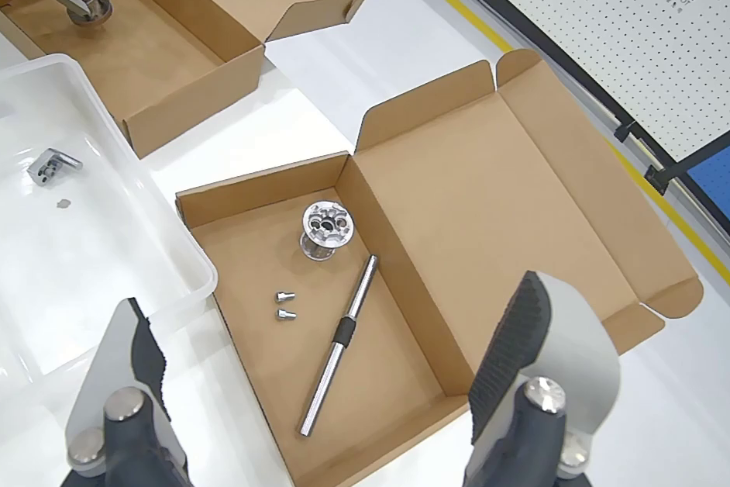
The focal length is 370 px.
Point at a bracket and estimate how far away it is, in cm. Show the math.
Pixel: (54, 165)
Opposite edges: (29, 175), (69, 156)
Size in the image = √((69 - 29)² + (175 - 156)²) = 44 px
Physical size ≈ 4.5 cm
Depth = focal length × physical size / size in the image = 370 × 4.5 / 44 = 37.8 cm
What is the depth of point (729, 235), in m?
1.61
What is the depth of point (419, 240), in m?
0.43
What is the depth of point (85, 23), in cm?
48.4
